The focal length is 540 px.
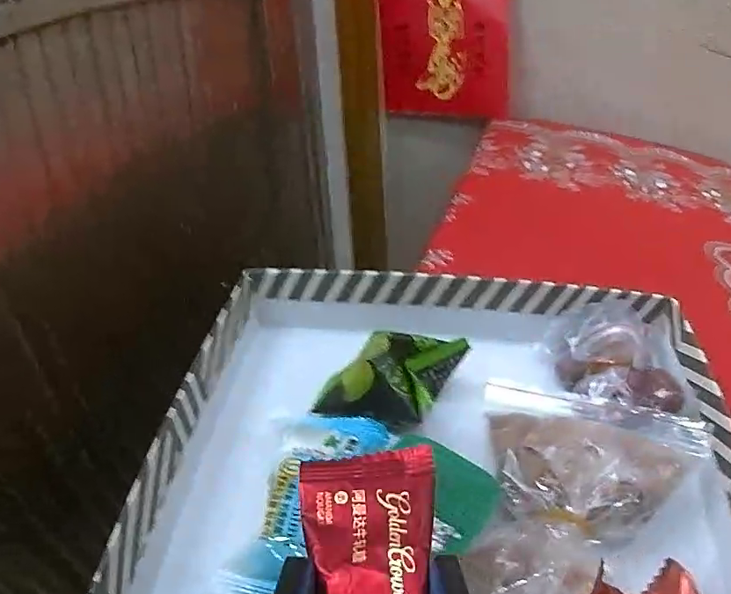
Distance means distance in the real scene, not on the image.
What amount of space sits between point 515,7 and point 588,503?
0.677m

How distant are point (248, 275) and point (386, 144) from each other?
1.888 feet

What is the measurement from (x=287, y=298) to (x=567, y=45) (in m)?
0.586

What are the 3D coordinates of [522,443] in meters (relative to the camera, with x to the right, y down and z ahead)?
(0.056, 0.050, 0.180)

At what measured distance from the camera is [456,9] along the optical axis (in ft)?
2.137

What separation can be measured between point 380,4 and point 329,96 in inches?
6.53

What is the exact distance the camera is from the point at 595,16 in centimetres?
60.4

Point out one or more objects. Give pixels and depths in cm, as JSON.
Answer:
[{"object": "striped box", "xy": [165, 445], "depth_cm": 18.7}]

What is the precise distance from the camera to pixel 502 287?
262mm

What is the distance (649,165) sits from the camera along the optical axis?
565 millimetres

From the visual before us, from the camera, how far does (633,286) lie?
1.096 ft

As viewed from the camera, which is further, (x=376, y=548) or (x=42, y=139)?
(x=42, y=139)

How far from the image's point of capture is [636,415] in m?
0.195

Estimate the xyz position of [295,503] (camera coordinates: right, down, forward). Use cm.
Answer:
(-2.4, 6.8, 16.8)

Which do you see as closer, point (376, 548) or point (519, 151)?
point (376, 548)

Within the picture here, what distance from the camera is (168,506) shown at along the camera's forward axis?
0.184m

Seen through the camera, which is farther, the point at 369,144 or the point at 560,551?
the point at 369,144

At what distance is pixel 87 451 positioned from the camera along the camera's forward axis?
13.89 inches
